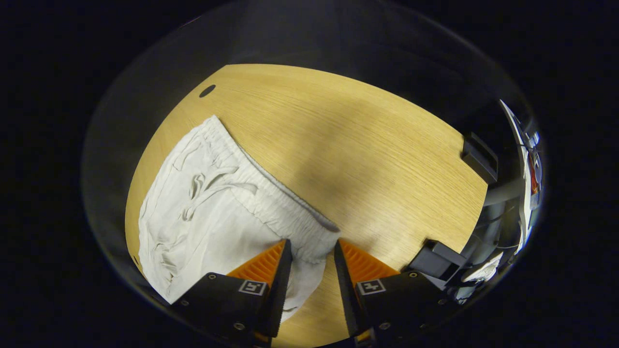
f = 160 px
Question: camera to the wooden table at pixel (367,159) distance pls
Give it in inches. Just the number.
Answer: 6.2

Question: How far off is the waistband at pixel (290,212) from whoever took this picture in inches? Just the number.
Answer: 5.7

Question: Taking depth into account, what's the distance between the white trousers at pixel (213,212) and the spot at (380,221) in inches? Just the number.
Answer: 7.1

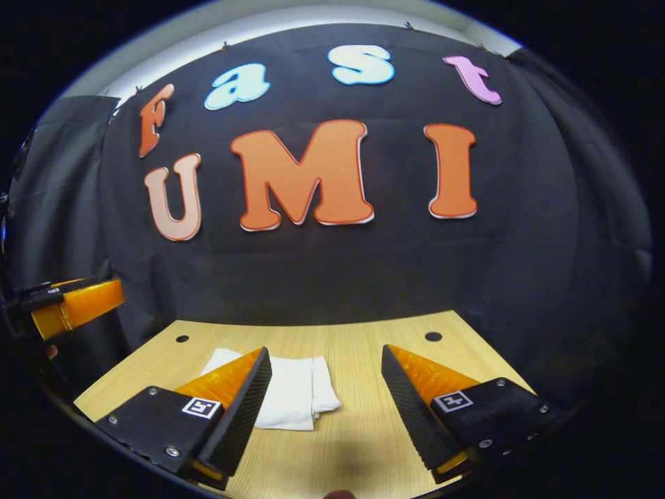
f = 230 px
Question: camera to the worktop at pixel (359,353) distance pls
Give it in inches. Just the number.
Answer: 20.0

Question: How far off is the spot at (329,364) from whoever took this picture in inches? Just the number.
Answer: 18.5

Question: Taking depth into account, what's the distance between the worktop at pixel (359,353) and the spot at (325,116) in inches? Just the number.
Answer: 26.5

